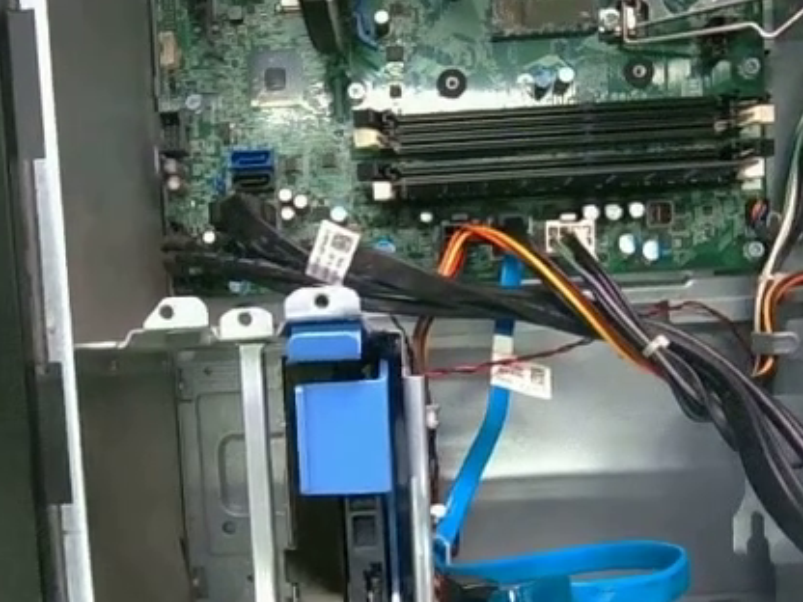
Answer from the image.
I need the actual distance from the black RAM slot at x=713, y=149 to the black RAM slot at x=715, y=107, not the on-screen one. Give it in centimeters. about 1.7 cm
